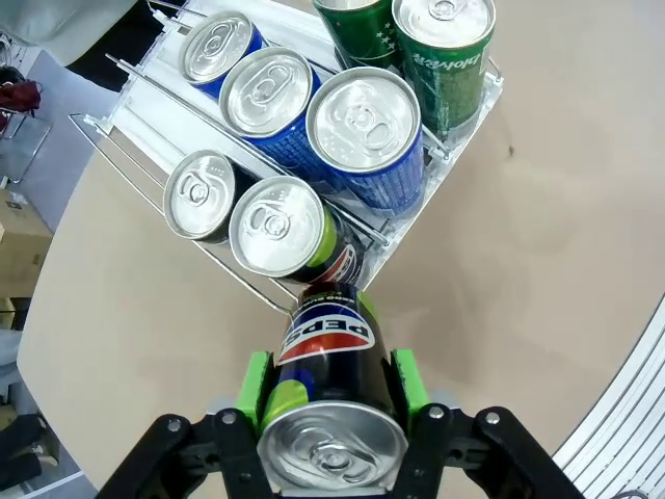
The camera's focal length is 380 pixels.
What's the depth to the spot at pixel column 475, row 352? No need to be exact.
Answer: approximately 27 cm
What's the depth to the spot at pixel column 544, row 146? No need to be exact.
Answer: approximately 27 cm
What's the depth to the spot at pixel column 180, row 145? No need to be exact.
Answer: approximately 35 cm
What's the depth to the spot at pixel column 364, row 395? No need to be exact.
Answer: approximately 11 cm
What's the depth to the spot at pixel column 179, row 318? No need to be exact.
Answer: approximately 34 cm
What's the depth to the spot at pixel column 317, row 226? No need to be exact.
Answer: approximately 17 cm
